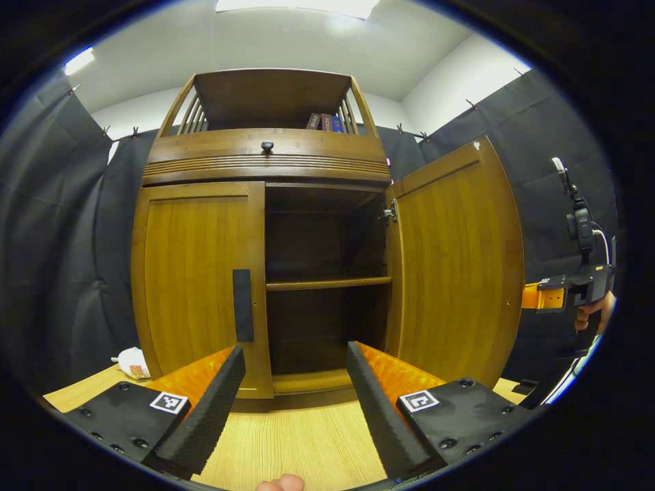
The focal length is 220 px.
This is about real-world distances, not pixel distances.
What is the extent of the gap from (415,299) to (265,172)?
421mm

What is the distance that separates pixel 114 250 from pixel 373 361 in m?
1.325

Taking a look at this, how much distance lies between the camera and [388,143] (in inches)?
50.45

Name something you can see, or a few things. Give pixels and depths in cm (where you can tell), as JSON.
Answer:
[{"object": "wooden table", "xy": [295, 443]}, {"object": "cabinet", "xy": [267, 164], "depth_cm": 42.9}]

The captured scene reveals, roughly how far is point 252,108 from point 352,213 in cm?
69.8

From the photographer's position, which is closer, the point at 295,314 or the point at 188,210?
the point at 188,210

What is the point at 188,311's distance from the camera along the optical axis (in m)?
0.345

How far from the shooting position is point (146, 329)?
30.4cm

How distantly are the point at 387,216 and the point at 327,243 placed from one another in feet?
1.281

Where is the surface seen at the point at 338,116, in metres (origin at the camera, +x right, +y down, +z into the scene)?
(0.073, -0.670, 0.841)

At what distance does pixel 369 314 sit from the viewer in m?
0.618

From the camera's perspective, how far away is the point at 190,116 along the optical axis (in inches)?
22.72

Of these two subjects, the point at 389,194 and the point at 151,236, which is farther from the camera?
the point at 389,194

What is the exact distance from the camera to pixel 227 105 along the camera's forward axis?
0.696m

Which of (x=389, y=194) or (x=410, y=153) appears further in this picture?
(x=410, y=153)

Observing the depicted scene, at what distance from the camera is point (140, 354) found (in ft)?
1.324

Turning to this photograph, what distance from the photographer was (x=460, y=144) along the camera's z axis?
1.009 m

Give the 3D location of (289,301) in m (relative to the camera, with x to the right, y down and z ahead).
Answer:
(-0.139, 0.239, 0.791)
